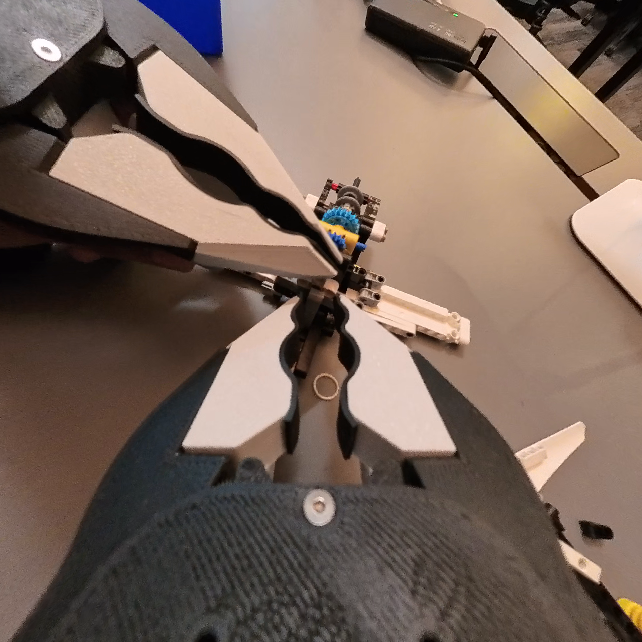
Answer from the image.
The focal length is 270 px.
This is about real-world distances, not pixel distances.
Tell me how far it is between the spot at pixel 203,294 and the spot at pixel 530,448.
24.4 centimetres
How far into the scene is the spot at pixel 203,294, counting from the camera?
18.1 centimetres
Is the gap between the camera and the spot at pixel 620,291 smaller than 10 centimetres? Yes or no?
no
